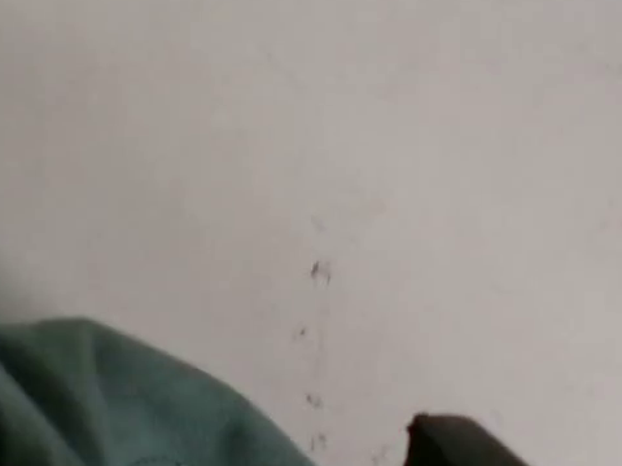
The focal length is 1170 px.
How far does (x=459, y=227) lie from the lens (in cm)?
21.8

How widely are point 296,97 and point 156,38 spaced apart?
27 mm

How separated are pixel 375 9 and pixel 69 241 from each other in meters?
0.07

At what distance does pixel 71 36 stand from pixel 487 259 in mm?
85

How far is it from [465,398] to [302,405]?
0.03 m

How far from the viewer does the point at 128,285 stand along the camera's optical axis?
0.661 feet

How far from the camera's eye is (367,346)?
0.701 ft

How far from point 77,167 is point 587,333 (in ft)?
0.32

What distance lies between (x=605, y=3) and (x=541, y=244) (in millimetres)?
46

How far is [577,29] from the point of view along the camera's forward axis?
224 millimetres

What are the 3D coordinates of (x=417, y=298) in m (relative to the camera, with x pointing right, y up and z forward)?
(0.019, -0.012, 0.216)

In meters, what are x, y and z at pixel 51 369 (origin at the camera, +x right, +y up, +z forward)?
(-0.041, -0.022, 0.183)

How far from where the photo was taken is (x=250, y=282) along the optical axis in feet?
0.68

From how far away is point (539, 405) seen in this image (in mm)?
223

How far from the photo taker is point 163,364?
197mm

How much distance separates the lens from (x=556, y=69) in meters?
0.22

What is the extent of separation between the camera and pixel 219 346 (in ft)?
0.68

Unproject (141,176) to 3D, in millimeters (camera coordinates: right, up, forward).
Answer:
(-29, 10, 202)
